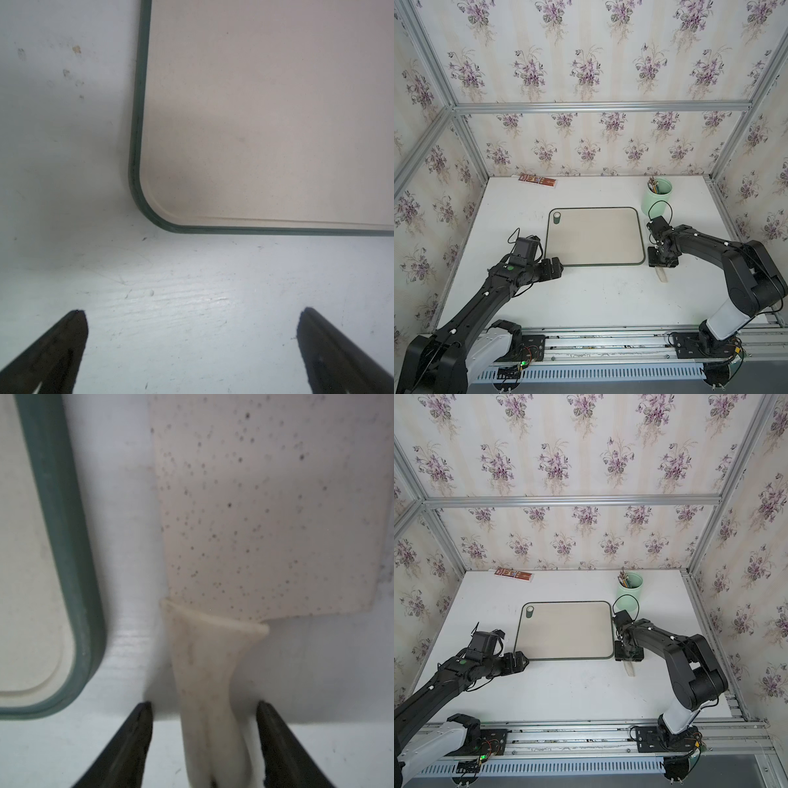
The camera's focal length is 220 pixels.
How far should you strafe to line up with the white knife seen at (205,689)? right 3 mm
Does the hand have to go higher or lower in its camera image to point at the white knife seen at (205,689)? up
